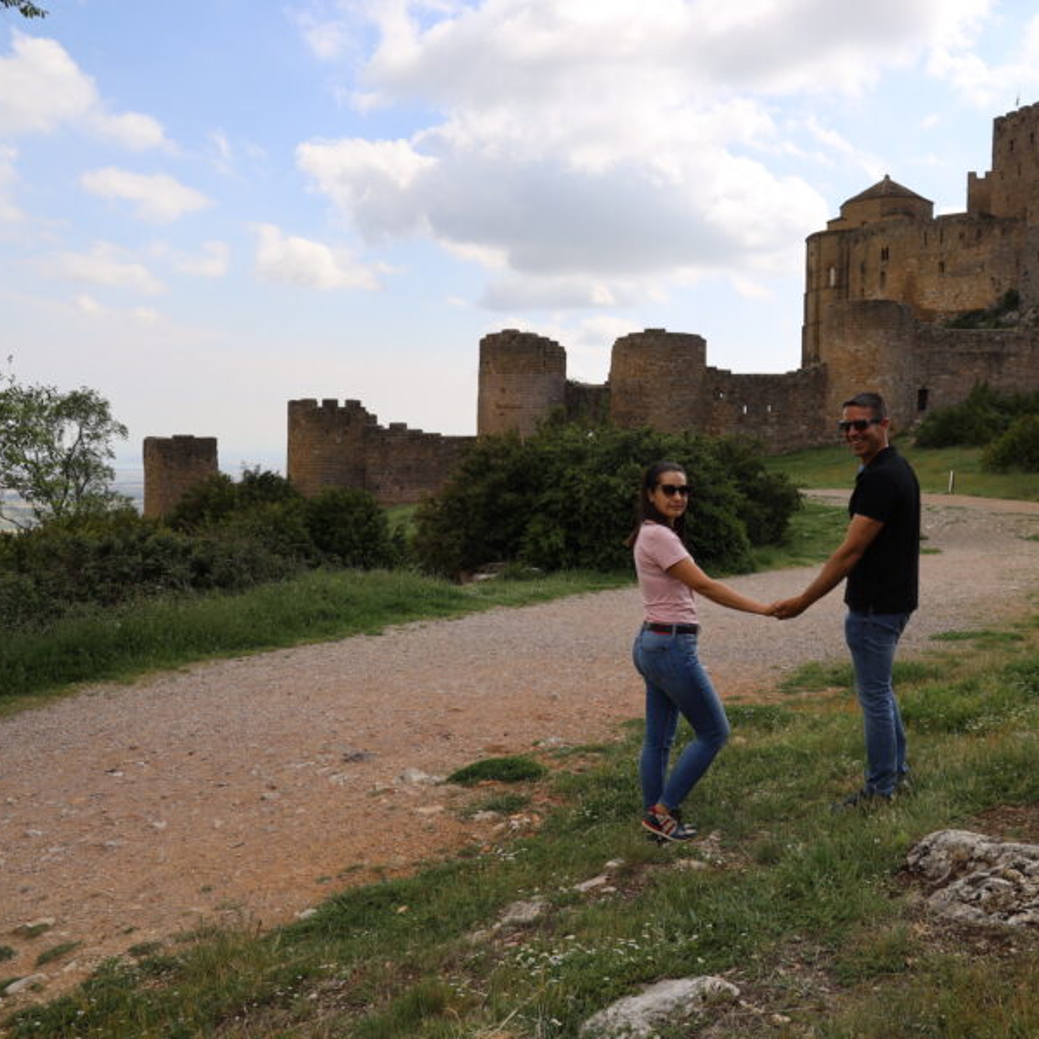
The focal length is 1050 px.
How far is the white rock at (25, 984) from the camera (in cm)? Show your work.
Opposite edges: (3, 990), (46, 978)
True span ≈ 16.7 cm
Span in the image = √((46 − 3)² + (990 − 978)²) = 45 px
Depth = focal length × true span ÷ span in the image = 1050 × 16.7 ÷ 45 = 389.7 cm
